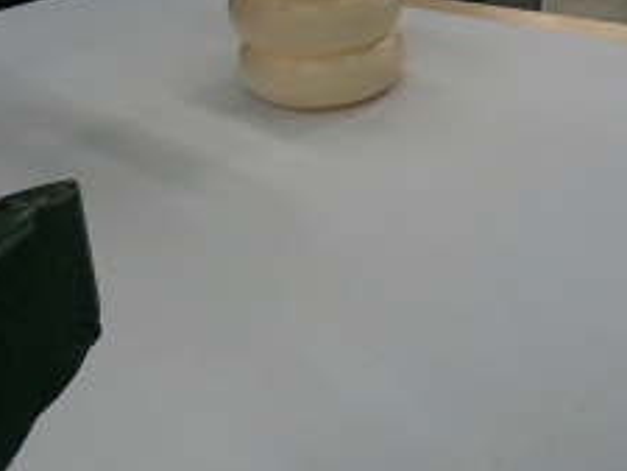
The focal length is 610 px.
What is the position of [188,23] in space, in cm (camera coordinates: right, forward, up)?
(-10.7, 52.2, 18.3)

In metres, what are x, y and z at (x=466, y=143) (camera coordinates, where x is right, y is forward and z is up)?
(0.078, 0.302, 0.047)

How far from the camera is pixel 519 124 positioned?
31.5 cm

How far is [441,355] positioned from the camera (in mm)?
193

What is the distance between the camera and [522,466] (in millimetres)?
158

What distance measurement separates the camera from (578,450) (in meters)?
0.16

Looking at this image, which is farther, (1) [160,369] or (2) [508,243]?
(2) [508,243]

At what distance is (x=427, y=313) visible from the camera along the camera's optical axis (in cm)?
20.9

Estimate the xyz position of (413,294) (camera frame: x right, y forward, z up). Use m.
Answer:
(0.037, 0.217, -0.021)

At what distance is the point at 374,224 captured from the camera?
25.5 cm

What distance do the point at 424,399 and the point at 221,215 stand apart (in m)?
0.13

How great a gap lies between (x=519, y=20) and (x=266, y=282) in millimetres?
393

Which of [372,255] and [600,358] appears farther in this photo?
[372,255]

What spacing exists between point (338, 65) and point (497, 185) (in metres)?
0.12

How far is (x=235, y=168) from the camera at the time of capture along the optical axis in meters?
0.31

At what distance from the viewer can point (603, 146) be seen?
0.938ft

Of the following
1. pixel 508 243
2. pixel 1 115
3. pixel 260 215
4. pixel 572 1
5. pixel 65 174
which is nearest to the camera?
pixel 508 243

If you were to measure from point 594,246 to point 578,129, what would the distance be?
10.0 centimetres

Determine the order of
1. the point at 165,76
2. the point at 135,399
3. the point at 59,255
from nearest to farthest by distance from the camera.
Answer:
the point at 59,255 < the point at 135,399 < the point at 165,76

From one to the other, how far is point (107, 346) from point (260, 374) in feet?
0.19

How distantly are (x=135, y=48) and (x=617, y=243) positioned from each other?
388 mm

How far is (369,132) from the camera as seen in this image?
12.74 inches

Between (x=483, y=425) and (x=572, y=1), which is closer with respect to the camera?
(x=483, y=425)
